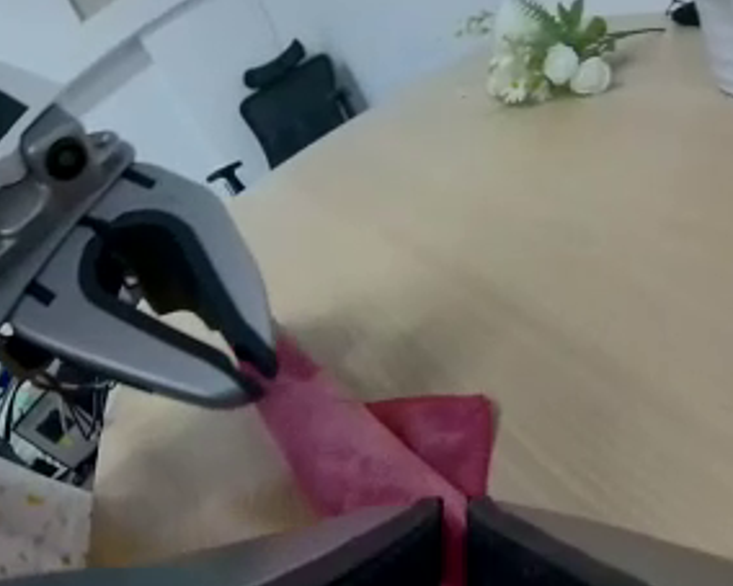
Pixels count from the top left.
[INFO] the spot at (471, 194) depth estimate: 12 inches
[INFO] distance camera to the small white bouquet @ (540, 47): 14 inches
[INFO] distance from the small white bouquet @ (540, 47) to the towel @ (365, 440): 16 inches
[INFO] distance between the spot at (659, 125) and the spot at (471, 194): 6 inches
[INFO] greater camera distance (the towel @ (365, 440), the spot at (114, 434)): the spot at (114, 434)
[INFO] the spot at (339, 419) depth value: 6 inches
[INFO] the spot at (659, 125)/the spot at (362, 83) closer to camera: the spot at (659, 125)
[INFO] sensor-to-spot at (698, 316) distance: 5 inches
